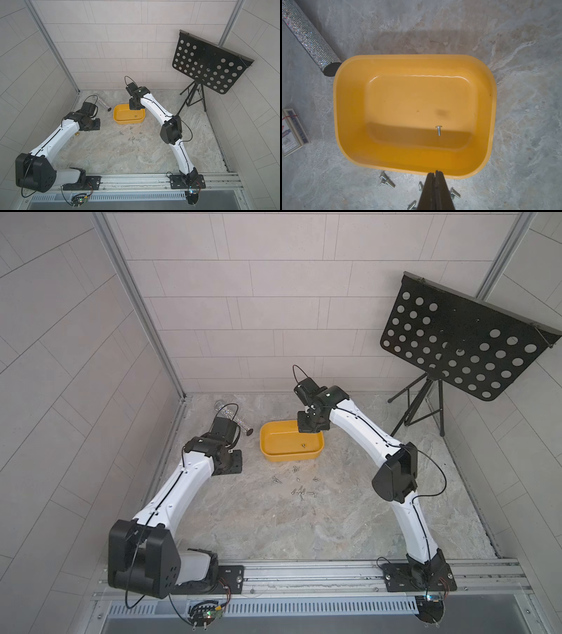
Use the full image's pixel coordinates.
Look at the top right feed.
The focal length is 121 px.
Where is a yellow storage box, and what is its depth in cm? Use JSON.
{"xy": [338, 106], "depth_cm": 19.8}
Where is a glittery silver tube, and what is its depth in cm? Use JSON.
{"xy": [304, 31], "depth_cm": 22.6}
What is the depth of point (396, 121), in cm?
24.9
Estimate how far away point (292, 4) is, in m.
0.236
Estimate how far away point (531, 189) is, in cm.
22.7
